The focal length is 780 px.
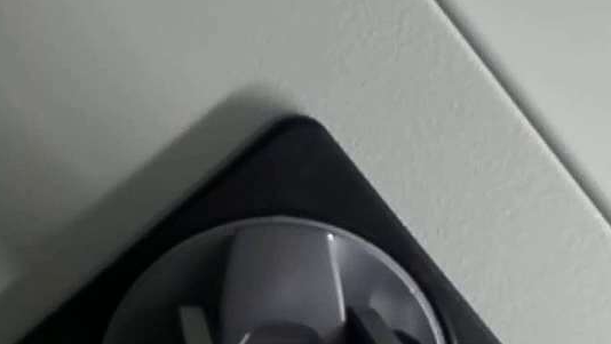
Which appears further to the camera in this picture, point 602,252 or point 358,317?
point 602,252

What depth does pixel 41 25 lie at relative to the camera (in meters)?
0.165

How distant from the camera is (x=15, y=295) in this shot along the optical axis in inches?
6.54

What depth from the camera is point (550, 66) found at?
19.5 cm

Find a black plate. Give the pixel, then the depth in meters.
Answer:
[306, 173], 0.180 meters

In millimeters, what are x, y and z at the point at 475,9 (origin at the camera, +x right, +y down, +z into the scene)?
(35, -35, 191)

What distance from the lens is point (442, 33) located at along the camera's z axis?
19.0 cm

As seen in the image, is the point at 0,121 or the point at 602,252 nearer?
the point at 0,121

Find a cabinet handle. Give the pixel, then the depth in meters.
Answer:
[280, 279], 0.165 meters

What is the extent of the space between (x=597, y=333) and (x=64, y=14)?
0.143 meters

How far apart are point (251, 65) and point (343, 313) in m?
0.058

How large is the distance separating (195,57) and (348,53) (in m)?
0.034

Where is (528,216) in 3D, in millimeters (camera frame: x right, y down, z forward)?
(50, 11, 197)

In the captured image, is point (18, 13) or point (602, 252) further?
point (602, 252)

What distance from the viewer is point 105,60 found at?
16.9 centimetres

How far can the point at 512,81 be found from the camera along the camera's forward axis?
19.4 centimetres

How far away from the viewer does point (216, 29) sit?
0.581 ft

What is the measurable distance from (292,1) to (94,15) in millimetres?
44

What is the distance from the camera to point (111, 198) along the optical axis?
17.1cm
